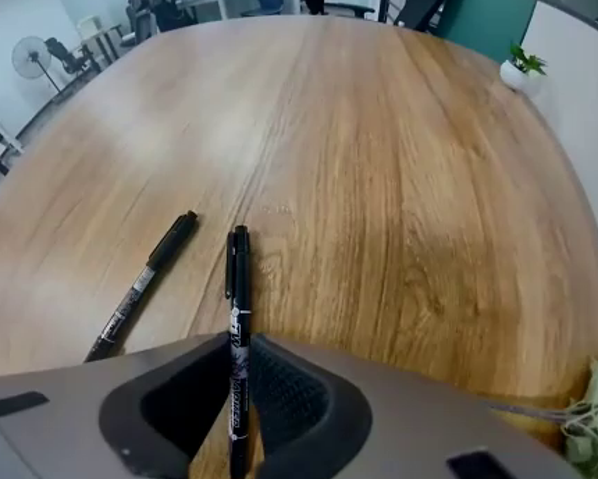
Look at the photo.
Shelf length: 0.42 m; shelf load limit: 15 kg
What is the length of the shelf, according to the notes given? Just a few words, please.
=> 0.42 m
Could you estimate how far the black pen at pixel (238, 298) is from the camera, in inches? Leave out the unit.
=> 4.5
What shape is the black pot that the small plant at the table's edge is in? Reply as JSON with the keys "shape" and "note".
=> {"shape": "rounded", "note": "The pot is white, not black."}
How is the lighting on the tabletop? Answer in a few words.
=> Bright, with some glare
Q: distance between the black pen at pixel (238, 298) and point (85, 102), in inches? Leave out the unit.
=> 19.6
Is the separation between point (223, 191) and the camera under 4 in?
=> no
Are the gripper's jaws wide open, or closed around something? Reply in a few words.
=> Closed around something
